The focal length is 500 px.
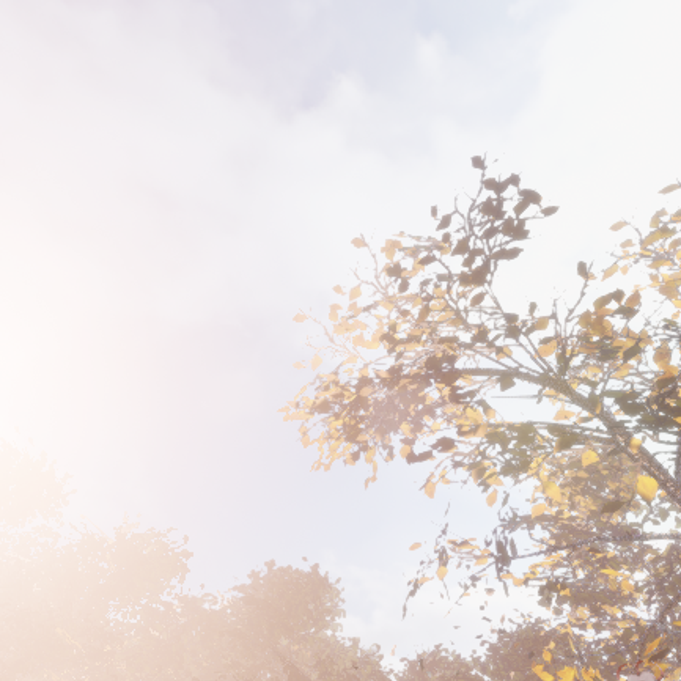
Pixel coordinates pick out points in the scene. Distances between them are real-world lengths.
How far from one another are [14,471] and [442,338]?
201 feet

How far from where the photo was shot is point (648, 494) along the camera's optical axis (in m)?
18.2

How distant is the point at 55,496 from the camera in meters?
61.6

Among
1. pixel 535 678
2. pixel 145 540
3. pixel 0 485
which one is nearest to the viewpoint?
pixel 535 678

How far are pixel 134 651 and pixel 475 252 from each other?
60.8 meters

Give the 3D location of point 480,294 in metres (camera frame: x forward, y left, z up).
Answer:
(20.12, -5.29, 1.55)

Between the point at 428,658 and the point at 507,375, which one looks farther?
the point at 428,658

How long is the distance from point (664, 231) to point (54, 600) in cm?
6696

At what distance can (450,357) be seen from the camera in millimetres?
21837

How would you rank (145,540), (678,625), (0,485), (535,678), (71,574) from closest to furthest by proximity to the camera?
(678,625) → (535,678) → (71,574) → (0,485) → (145,540)

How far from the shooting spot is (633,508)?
142ft

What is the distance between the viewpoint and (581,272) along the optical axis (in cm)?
1899

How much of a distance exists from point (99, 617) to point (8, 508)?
17.7 metres

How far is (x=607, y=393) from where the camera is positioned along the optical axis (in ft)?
54.2

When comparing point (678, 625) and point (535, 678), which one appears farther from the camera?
point (535, 678)

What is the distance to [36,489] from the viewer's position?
5966 cm

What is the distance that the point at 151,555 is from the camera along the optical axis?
63152mm

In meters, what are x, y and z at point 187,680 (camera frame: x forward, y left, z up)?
(61.25, 20.61, -46.03)

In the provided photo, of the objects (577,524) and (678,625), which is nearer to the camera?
(678,625)

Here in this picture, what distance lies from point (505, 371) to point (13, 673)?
178ft

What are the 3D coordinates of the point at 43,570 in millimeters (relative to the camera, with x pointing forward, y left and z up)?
(54436, 35387, -27420)

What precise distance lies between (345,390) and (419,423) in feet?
15.0

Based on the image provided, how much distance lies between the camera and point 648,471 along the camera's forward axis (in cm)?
2069
